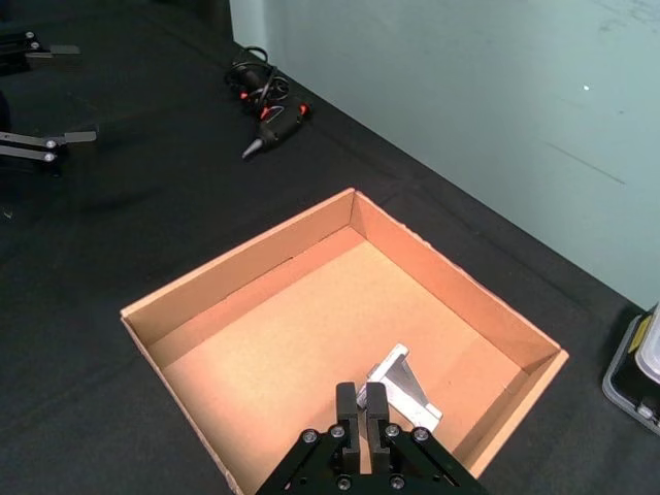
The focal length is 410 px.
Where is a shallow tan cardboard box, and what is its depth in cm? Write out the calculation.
Pixel: (251, 339)
Edge pixels: (210, 452), (471, 278)
Apparent size = sqrt((471 - 210)**2 + (452 - 278)**2) = 314 px
Physical size ~ 20.6 cm
Distance = focal length * physical size / apparent size = 410 * 20.6 / 314 = 26.9 cm
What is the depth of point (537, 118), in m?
0.598
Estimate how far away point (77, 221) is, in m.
0.341
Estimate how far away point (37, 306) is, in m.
0.284
